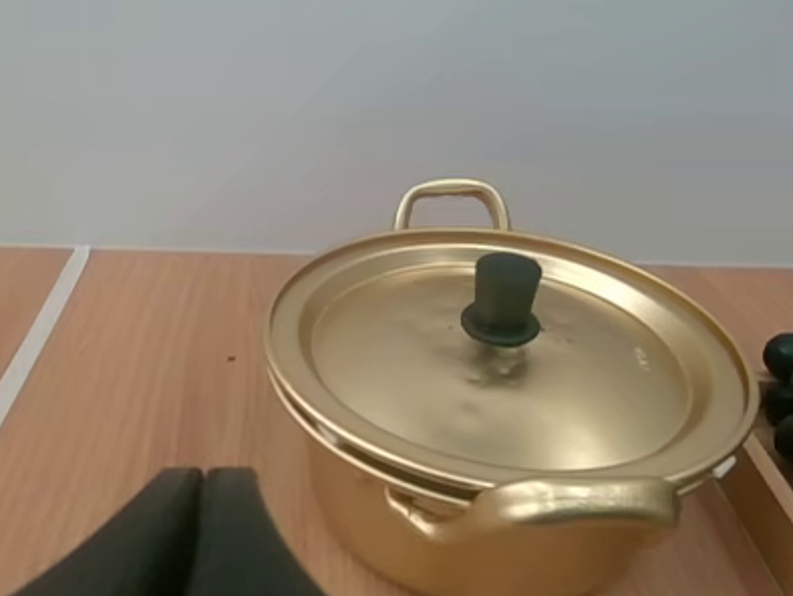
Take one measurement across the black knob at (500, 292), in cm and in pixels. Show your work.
Real size ≈ 3.3 cm
Edge pixels: (499, 344), (502, 252)
Apparent size = √((502 − 499)² + (344 − 252)²) = 92 px
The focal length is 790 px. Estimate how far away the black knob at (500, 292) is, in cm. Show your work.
Depth = focal length × real size / apparent size = 790 × 3.3 / 92 = 28.3 cm
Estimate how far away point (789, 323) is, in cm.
43.3
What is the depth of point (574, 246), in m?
0.338
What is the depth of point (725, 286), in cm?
46.9
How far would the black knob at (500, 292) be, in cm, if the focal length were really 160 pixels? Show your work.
Depth = focal length × real size / apparent size = 160 × 3.3 / 92 = 5.7 cm
